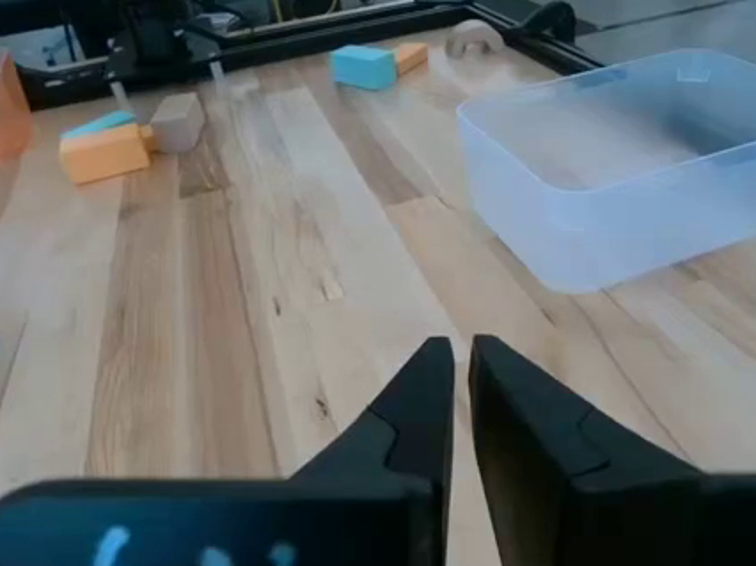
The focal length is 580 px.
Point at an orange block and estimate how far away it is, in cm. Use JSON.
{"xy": [105, 153], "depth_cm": 46.2}
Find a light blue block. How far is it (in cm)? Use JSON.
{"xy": [361, 64], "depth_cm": 56.1}
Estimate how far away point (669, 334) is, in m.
0.270
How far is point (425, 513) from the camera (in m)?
0.037
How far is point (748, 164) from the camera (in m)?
0.280
